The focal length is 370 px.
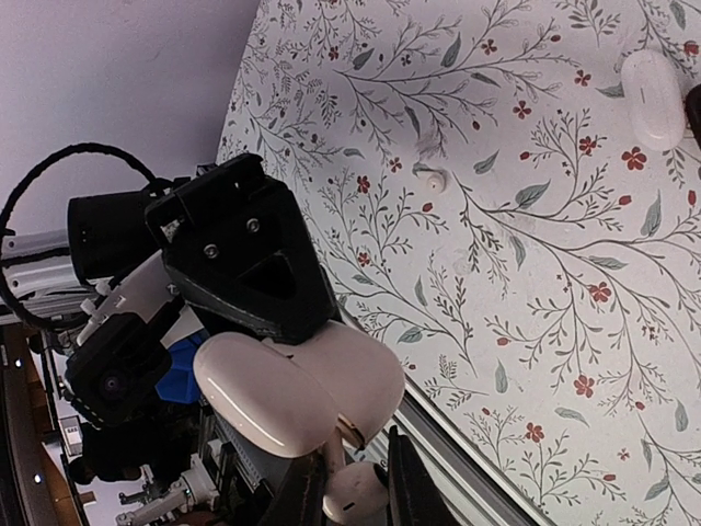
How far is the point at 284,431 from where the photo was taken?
8.2cm

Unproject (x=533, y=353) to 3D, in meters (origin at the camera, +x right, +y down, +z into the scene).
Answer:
(0.144, 0.073, 0.266)

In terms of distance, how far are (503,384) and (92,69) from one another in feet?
2.285

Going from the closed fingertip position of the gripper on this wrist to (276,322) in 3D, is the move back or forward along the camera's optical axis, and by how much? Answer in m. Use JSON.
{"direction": "forward", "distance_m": 0.023}

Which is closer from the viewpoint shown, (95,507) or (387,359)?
(387,359)

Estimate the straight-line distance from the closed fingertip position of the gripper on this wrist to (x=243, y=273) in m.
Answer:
0.090

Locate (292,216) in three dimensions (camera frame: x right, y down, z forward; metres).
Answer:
(-0.025, -0.019, 0.160)

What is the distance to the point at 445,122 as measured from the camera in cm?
30.1

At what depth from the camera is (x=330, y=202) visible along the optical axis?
418 mm

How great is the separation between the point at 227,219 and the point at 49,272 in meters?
0.244

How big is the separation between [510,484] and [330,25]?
527mm

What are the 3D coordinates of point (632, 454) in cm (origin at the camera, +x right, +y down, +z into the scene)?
(21.6, 14.9, 20.4)

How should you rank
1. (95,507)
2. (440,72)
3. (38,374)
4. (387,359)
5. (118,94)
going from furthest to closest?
(38,374) > (95,507) > (118,94) > (440,72) > (387,359)

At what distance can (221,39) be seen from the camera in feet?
1.816

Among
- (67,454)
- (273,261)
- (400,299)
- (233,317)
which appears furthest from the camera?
(67,454)

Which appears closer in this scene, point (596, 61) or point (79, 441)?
point (596, 61)

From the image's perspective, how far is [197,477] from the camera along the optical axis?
0.898 metres

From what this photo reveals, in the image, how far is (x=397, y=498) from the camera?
64 mm

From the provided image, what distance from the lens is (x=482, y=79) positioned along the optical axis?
0.268 m

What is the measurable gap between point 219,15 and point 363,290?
1.734ft

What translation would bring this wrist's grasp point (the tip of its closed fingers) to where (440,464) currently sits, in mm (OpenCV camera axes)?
(91, 159, 249)

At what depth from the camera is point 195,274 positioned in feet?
0.458

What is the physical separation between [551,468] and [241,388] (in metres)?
0.298

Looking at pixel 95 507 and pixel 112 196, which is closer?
pixel 112 196

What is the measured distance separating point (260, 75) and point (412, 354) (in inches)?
17.38

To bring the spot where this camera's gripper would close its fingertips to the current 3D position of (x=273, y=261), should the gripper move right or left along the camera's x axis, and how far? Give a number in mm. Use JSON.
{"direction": "left", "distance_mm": 35}

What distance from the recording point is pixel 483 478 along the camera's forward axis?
30.6 centimetres
